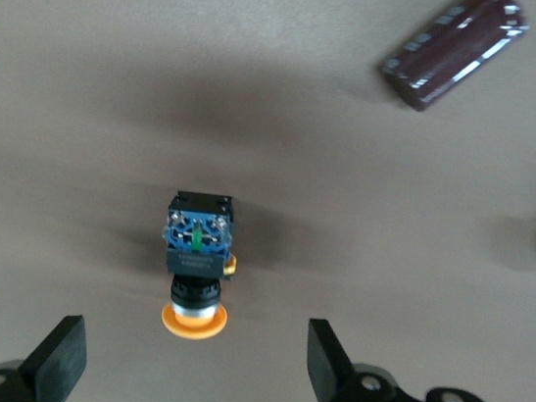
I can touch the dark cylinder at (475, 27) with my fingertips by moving 11.8 centimeters to the right, 12.8 centimeters up and 1.0 centimeters forward.
